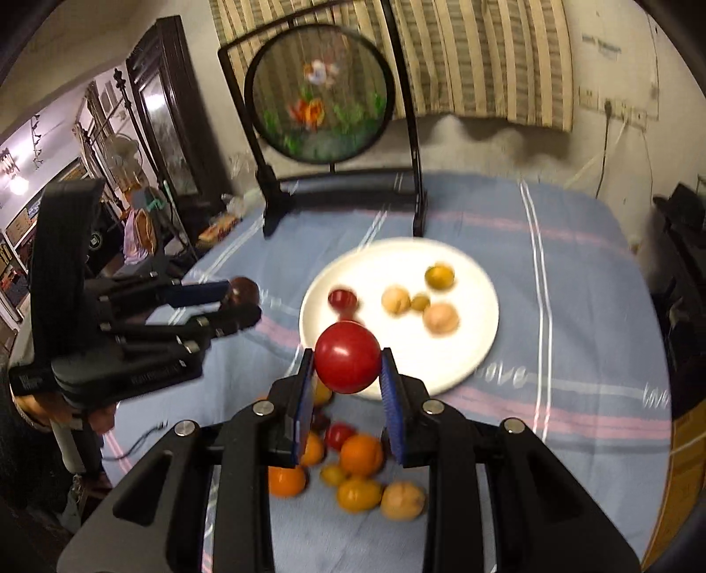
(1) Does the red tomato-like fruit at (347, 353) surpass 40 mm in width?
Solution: no
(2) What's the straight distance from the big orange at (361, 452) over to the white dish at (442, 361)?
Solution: 140 mm
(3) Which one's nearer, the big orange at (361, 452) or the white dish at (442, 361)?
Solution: the big orange
